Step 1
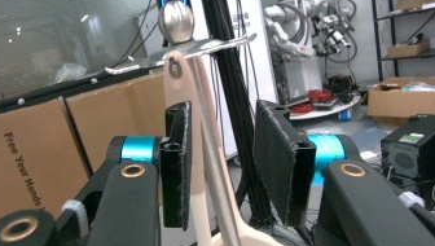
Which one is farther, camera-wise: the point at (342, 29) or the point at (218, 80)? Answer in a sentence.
The point at (342, 29) is the farther one.
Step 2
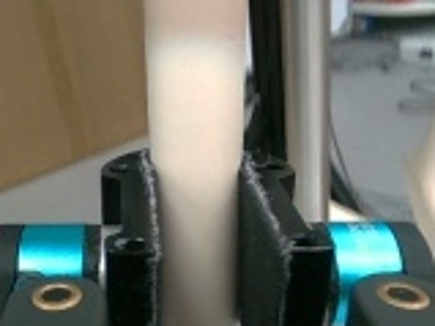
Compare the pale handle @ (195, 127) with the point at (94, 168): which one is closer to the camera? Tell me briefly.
The pale handle @ (195, 127).
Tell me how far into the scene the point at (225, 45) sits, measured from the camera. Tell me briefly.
Around 0.08 m.
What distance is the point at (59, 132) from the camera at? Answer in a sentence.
I'd say 1.94 m.
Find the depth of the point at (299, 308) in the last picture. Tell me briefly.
Roughly 0.08 m from the viewpoint.
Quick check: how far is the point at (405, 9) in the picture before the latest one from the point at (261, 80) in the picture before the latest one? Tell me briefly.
Best guess: 1.36 m.
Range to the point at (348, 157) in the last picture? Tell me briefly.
Approximately 1.89 m.
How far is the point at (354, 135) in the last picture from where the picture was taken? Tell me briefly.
Looks like 2.00 m.
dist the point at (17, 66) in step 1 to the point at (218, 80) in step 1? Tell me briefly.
About 1.65 m.
